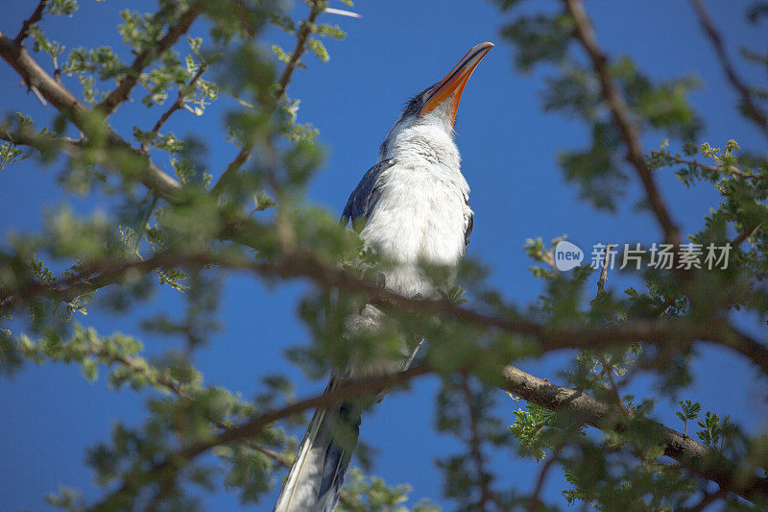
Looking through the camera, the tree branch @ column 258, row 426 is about 66 cm away.
